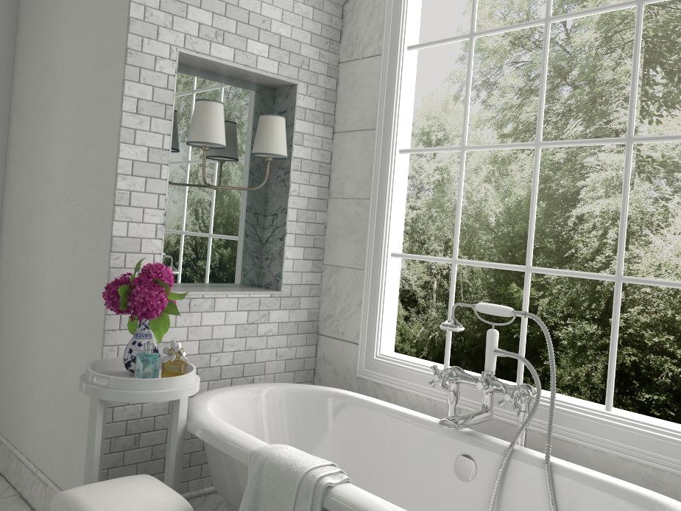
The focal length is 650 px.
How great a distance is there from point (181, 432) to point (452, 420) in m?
1.01

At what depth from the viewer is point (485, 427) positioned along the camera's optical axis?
2.81 metres

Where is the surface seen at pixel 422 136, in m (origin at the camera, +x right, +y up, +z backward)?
(1.24, 1.79, -9.74)

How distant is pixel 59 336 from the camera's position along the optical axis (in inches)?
125

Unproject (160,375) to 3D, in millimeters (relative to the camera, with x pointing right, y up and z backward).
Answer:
(-721, -481, -2631)

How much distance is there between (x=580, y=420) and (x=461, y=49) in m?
7.69

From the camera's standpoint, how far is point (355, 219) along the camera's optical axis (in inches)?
135

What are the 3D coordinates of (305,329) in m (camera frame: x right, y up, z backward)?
(-0.19, -0.40, -3.55)

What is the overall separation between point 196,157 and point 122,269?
0.72 m

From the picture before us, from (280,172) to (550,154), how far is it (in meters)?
5.66

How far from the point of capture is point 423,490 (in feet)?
8.63

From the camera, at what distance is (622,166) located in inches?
296

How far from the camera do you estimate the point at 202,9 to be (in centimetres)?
298

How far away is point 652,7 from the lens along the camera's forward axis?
24.0 ft

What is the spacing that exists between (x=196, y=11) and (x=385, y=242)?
141 centimetres

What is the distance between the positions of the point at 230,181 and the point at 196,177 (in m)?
0.19

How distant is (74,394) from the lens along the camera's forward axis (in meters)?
3.00

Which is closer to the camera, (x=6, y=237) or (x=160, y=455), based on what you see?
(x=160, y=455)

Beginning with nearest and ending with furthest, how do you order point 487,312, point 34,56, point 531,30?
1. point 487,312
2. point 34,56
3. point 531,30

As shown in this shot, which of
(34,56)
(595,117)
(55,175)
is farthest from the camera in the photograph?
(595,117)

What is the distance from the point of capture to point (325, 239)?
360cm

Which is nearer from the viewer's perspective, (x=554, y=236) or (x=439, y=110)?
(x=554, y=236)

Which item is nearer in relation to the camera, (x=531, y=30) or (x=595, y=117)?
(x=595, y=117)
